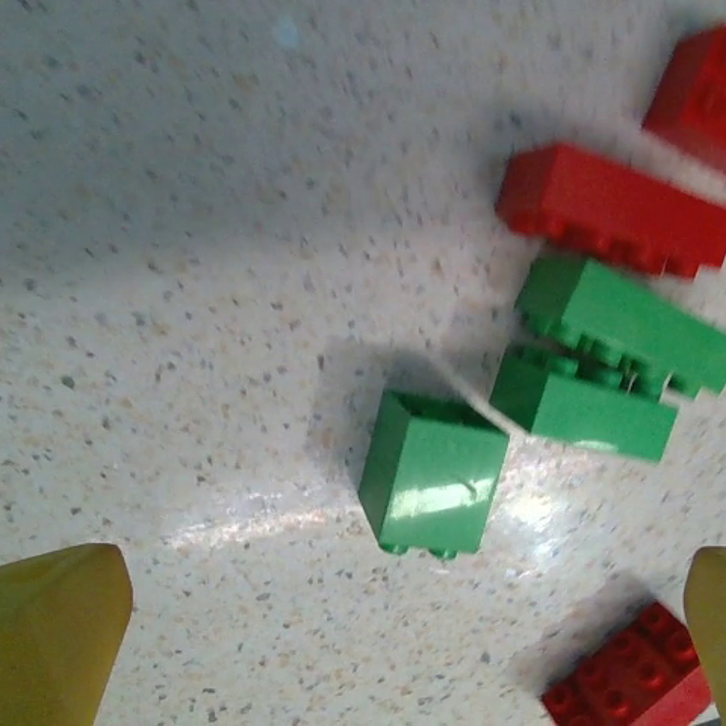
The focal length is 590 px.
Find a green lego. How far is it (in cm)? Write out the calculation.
Position in the image: (434, 460)
Edges: (412, 547), (449, 401)
Span in the image = √((449 - 412)² + (547 - 401)²) = 151 px
True span ≈ 4.6 cm
Distance = focal length × true span / span in the image = 590 × 4.6 / 151 = 18.0 cm
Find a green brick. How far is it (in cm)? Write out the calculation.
Position in the image: (575, 401)
Edges: (496, 380), (670, 428)
Span in the image = √((670 - 496)² + (428 - 380)²) = 180 px
True span ≈ 5.5 cm
Distance = focal length × true span / span in the image = 590 × 5.5 / 180 = 18.0 cm
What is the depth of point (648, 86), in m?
0.191
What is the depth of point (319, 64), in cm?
16.7
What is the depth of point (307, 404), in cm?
18.7
